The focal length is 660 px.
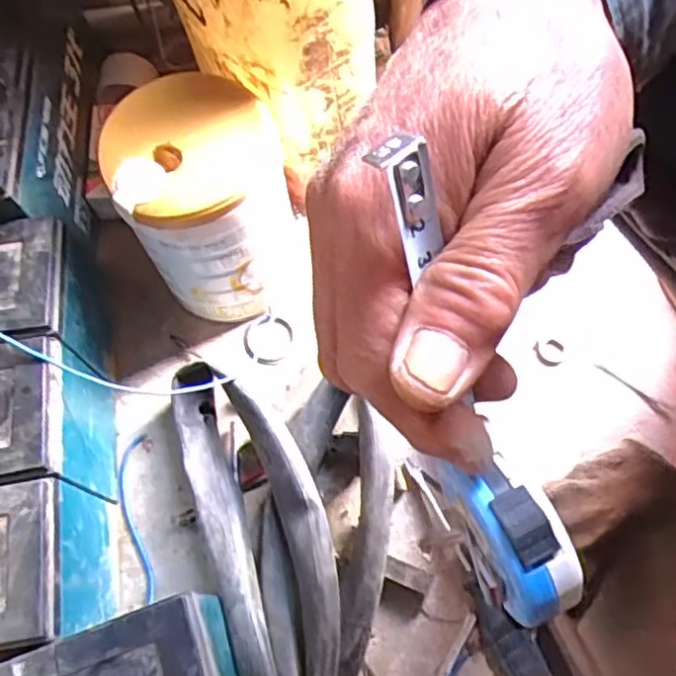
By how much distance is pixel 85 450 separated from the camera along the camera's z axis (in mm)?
490

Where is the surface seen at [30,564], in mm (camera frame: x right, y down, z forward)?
(-187, 137, 399)

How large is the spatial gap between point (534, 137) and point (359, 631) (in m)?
0.39

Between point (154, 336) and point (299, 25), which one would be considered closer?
point (299, 25)

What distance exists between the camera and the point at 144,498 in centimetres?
54.2

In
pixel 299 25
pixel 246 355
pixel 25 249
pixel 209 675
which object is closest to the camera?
pixel 209 675

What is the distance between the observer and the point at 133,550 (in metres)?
0.52

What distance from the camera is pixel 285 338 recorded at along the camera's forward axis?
58.9 centimetres

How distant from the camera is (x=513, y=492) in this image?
0.627 feet

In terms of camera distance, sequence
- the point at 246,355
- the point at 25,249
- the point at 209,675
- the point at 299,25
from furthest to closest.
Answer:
the point at 246,355
the point at 25,249
the point at 299,25
the point at 209,675

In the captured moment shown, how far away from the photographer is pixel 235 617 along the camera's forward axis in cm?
45.5

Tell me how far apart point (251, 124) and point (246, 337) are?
19.1 centimetres

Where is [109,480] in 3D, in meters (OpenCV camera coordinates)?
(-0.179, 0.112, 0.517)

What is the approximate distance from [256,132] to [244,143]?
0.01 metres

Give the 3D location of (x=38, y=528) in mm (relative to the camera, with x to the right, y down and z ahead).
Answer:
(-186, 118, 409)

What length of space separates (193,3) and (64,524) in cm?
38.1

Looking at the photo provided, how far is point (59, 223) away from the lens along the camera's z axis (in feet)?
1.64

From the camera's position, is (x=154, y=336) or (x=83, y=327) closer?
(x=83, y=327)

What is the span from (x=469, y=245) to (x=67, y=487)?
0.39 metres

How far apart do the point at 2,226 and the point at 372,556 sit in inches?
14.33

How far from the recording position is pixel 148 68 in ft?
2.10

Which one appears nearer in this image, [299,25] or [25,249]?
[299,25]

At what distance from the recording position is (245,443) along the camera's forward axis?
54.5 cm
